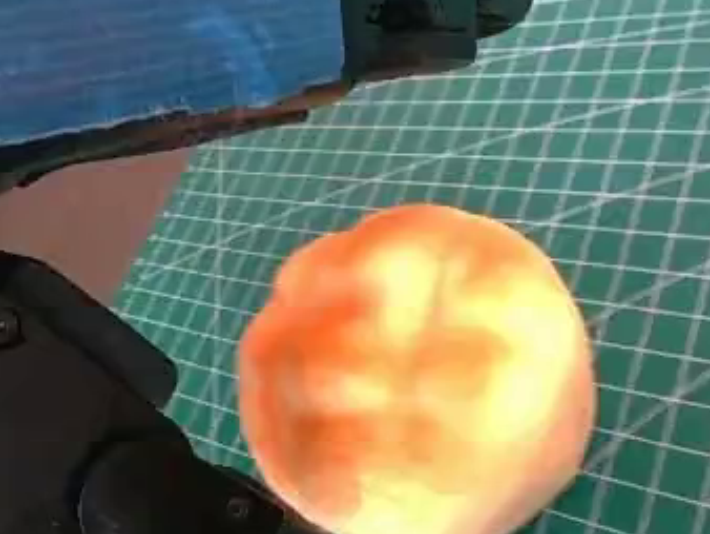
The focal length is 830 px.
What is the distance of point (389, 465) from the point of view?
6.07 inches

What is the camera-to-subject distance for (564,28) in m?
0.242

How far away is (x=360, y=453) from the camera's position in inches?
6.14

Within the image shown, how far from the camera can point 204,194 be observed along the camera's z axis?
0.940 ft

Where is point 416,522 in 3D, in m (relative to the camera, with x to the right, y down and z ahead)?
(0.012, 0.048, 0.157)

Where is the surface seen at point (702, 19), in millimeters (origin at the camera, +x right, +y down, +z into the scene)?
(92, -66, 219)

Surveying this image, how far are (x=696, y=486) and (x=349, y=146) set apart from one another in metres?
0.145

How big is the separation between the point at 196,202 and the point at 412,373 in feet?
0.504

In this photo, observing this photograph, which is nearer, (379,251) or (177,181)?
(379,251)

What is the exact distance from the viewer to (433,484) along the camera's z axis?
0.153 metres

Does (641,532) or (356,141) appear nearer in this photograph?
(641,532)

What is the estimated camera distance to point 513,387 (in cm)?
15.2

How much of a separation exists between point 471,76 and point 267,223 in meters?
0.078

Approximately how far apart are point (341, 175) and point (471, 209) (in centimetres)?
5.0

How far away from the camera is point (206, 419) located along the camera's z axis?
23.6 centimetres

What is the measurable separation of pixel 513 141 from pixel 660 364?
0.078 meters

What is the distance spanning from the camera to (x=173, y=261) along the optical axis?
277 millimetres

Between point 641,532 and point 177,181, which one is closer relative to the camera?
point 641,532

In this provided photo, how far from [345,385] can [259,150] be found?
0.144 m

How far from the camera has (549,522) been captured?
0.175 meters

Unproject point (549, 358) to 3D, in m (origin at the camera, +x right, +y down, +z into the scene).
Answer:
(0.036, 0.017, 0.156)
